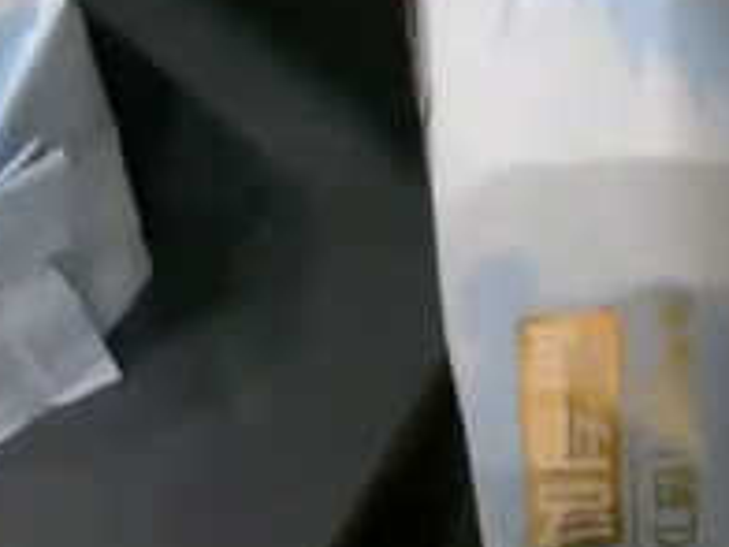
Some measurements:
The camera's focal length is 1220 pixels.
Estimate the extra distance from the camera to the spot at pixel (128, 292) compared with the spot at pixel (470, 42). 18.1 centimetres.
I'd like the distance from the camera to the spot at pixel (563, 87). 8.6 centimetres.
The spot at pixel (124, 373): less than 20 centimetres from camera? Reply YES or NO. NO.
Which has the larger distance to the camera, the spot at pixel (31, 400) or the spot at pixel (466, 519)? The spot at pixel (31, 400).
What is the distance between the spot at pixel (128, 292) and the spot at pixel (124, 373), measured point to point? 1.7 centimetres.
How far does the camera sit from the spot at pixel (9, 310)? 22.2 centimetres.
